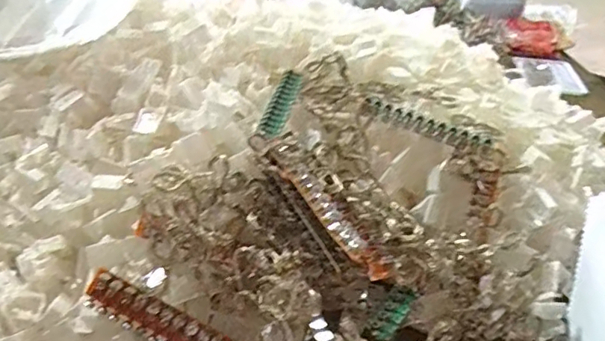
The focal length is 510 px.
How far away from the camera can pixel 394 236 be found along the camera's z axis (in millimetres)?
404

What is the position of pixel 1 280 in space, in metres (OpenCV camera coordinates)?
(-0.222, 0.081, 0.377)

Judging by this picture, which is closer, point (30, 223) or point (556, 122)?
point (30, 223)

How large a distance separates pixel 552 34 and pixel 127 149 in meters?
0.891

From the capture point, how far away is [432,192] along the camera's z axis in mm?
443

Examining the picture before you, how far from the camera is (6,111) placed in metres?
0.495

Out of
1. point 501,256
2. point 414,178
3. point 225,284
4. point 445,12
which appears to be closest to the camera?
point 225,284

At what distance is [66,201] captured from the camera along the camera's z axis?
41.4 cm

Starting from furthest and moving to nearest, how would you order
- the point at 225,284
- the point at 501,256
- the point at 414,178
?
1. the point at 414,178
2. the point at 501,256
3. the point at 225,284

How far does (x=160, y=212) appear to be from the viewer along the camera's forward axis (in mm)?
366

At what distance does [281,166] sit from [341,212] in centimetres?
6.2

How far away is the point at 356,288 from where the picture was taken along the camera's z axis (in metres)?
0.442

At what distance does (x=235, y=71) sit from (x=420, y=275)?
10.82 inches

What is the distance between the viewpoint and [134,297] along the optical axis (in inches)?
13.90

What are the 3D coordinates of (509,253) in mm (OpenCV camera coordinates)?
(165, 66, 407)

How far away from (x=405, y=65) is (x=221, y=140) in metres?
0.228

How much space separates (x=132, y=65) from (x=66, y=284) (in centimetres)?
21.1

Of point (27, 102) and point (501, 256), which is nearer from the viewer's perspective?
point (501, 256)

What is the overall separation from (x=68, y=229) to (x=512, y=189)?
0.382 m

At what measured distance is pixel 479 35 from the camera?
890mm

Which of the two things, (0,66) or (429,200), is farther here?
(0,66)

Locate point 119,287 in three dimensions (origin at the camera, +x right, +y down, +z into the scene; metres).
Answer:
(-0.127, 0.081, 0.353)

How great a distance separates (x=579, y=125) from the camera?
1.886 feet
